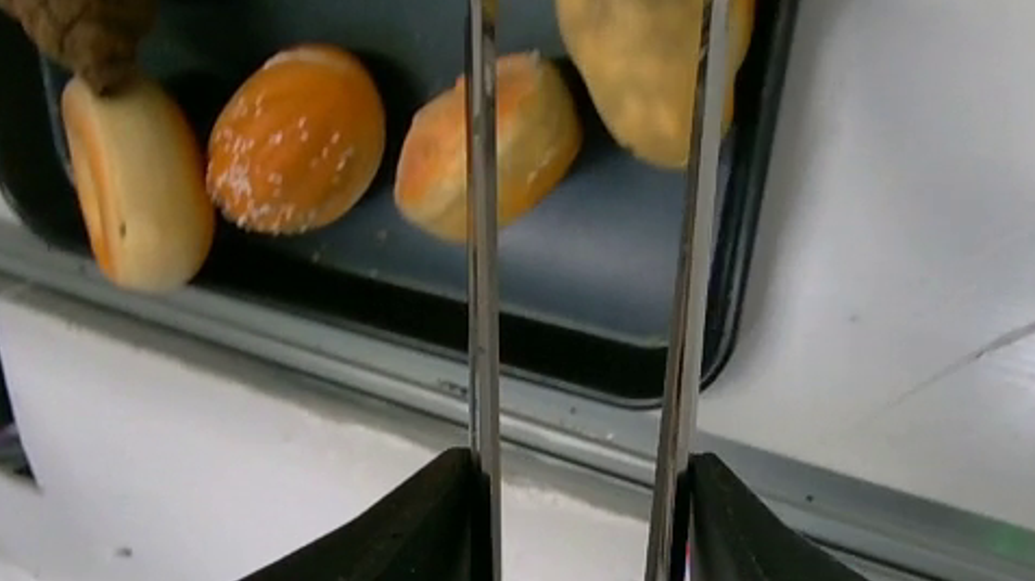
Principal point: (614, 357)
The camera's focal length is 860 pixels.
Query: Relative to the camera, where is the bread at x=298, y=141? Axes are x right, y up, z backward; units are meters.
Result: [-0.107, 0.074, -0.288]
